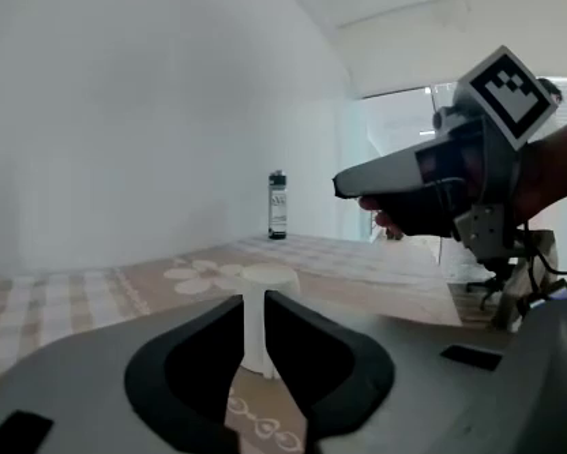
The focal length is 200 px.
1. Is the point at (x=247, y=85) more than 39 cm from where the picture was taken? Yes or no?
Yes.
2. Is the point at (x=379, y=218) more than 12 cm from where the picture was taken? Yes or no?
Yes.
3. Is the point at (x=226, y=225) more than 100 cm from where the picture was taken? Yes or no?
No.
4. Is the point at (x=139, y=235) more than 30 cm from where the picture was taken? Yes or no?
Yes.
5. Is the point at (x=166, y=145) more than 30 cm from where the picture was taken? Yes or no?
Yes.
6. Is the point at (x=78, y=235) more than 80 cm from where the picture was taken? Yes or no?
No.
